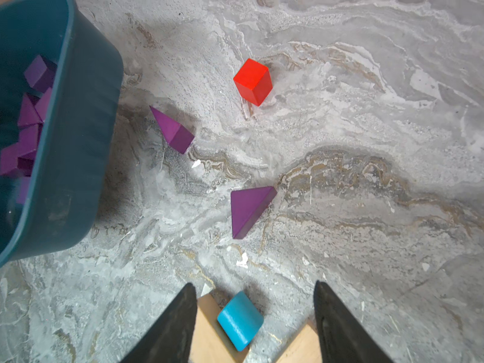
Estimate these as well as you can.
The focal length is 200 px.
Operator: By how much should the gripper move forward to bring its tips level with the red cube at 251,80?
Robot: approx. 18.0 cm
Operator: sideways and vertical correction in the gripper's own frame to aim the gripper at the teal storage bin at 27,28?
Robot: left 24.7 cm and up 12.6 cm
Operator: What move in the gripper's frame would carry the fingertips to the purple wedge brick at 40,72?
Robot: left 24.7 cm, up 8.6 cm and forward 19.0 cm
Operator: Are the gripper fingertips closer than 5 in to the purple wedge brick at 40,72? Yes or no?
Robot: no
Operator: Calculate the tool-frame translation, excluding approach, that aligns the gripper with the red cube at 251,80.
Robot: left 0.8 cm and up 7.9 cm
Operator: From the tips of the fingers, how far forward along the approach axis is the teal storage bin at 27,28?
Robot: approx. 19.5 cm
